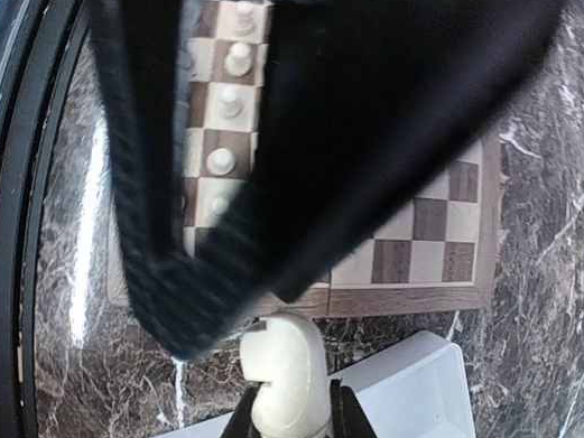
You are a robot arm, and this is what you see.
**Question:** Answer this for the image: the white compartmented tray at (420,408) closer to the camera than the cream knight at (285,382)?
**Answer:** No.

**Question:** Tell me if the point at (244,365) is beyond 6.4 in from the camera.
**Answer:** No.

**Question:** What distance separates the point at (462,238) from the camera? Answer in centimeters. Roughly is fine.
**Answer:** Roughly 27 cm.

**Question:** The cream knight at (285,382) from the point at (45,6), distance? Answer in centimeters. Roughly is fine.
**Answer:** Roughly 31 cm.

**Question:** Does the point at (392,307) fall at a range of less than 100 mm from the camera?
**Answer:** No.

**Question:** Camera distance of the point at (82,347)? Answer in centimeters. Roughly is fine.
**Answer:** Roughly 24 cm.

